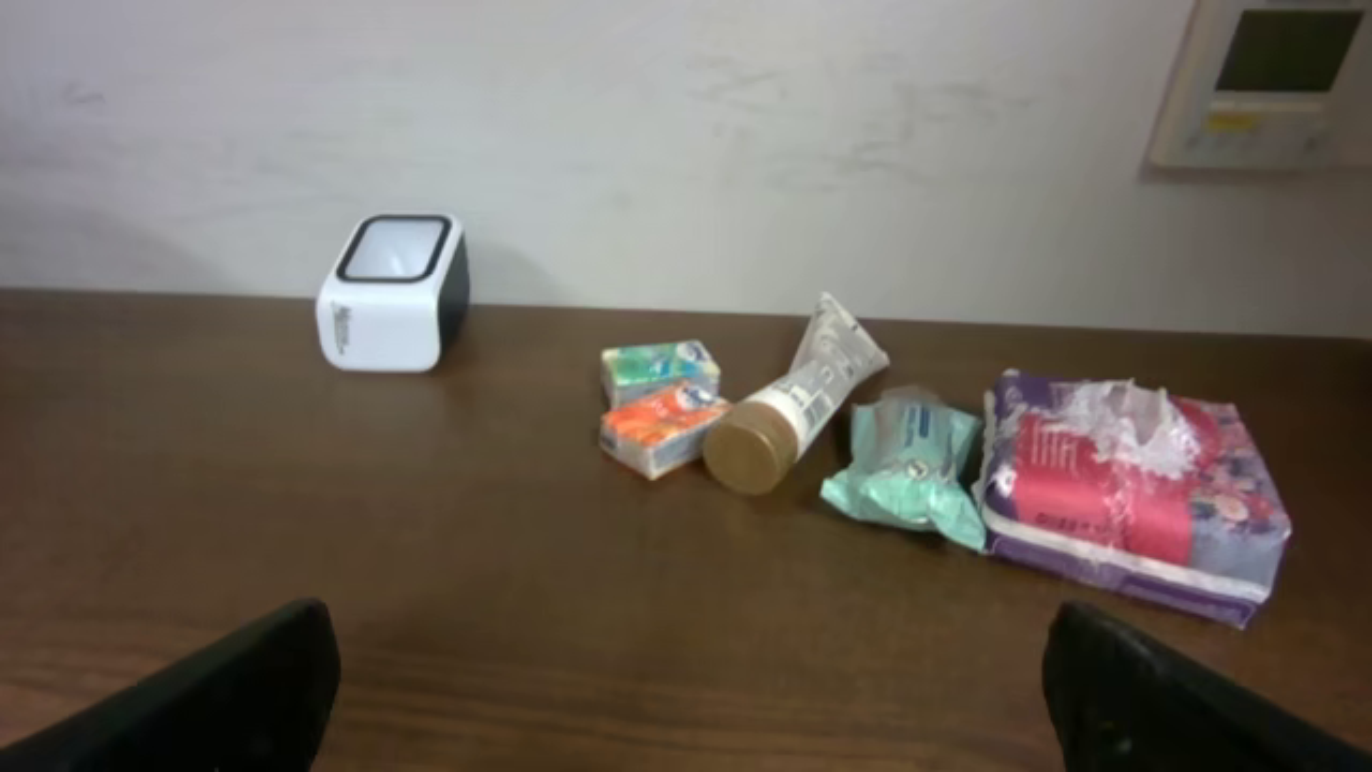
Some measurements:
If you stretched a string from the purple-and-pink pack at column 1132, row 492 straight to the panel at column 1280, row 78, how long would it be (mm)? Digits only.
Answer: 407
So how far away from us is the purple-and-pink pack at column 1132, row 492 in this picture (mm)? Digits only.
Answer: 312
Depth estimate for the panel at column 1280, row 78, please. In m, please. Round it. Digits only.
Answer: 0.50
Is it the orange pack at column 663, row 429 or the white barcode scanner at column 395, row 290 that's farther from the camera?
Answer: white barcode scanner
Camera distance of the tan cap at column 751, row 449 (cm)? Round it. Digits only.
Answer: 39
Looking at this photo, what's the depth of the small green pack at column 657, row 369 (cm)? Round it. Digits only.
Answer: 48
